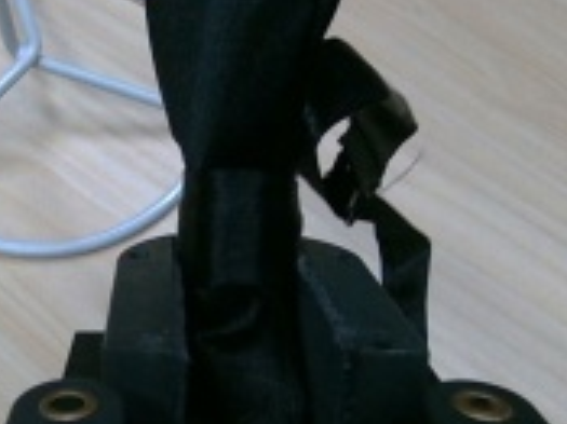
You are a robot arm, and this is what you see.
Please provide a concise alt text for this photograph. A black gripper holds dark fabric, with a black strap hanging beside it.
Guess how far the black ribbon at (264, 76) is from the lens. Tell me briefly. Its depth is about 3.6 in.
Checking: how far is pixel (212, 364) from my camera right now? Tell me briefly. 3.5 in from the camera.
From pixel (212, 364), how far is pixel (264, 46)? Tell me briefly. Straight line: 1.6 in.
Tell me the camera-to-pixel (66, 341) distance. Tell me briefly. Its depth is about 9.3 in.
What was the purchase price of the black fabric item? The photo does not reveal its price.
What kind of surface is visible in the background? The background shows a light-coloured surface with a wood-grain appearance.
